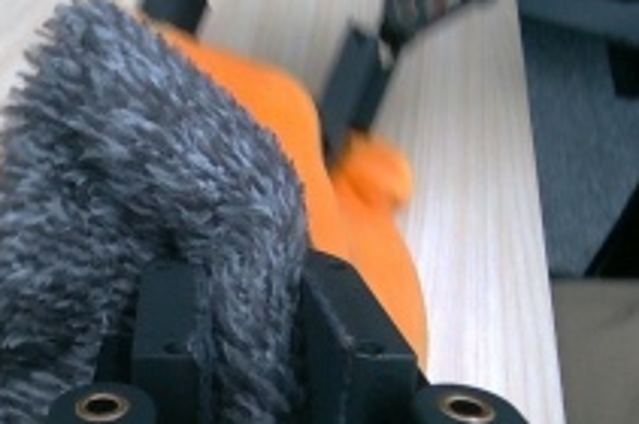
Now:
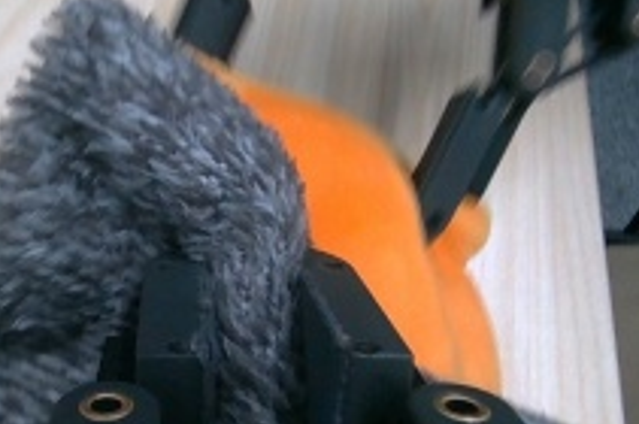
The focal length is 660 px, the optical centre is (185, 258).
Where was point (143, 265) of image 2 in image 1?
moved
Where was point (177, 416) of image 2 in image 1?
on the gripper
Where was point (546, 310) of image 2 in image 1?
[493, 320]
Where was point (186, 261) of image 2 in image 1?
moved
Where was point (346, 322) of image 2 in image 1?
on the gripper
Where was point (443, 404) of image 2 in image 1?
on the gripper
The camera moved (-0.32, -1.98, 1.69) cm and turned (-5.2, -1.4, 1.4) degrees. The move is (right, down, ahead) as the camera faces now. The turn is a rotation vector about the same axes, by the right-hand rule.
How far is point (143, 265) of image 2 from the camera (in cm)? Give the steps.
Match in image 1: it moved, so can't triangulate
Depth ≈ 9.1 cm
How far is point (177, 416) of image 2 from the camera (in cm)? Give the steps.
Match in image 1: it moves with the camera, so can't triangulate
Depth ≈ 7.4 cm
